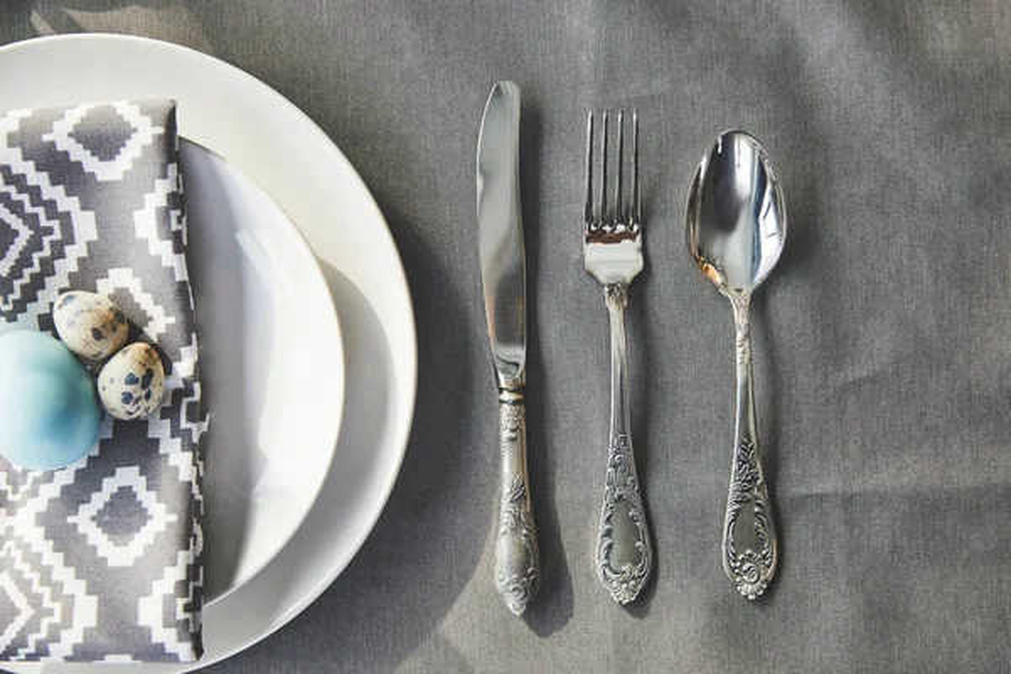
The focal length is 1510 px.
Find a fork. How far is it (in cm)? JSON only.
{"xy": [614, 278], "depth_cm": 64.2}
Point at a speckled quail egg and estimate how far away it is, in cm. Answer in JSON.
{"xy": [90, 324], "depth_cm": 58.1}
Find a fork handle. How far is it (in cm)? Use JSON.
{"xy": [620, 477], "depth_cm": 63.7}
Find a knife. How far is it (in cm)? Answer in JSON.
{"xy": [508, 336], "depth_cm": 63.8}
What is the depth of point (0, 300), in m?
0.597
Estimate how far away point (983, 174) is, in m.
0.647
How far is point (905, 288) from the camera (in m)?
0.646
